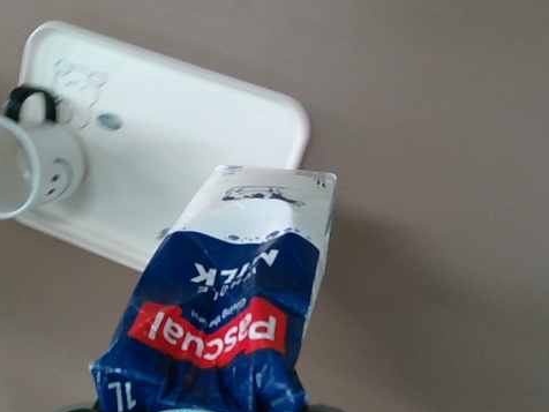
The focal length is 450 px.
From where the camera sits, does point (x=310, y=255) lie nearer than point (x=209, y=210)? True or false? true
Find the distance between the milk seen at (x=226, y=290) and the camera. around 0.133 m
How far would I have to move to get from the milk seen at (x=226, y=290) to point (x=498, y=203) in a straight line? around 0.362 m
